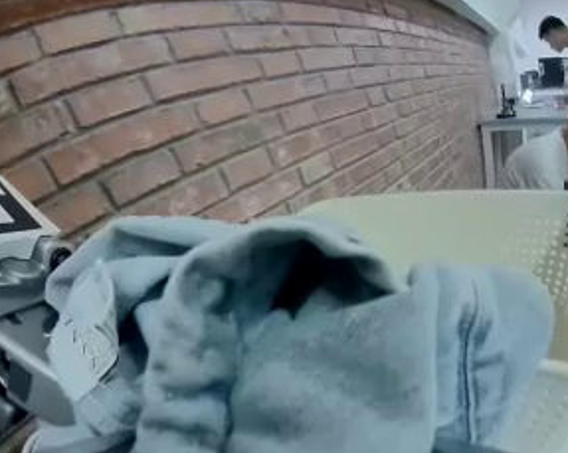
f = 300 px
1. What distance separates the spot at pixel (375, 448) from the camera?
I'd say 0.063 meters.
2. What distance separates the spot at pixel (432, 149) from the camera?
I'd say 1.166 meters.
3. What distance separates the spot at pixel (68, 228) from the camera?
I'd say 0.348 meters.
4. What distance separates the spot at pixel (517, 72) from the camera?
I'd say 2.268 meters.
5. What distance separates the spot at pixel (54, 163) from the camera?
I'd say 0.338 meters.
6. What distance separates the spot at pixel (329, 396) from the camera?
I'd say 0.073 meters.
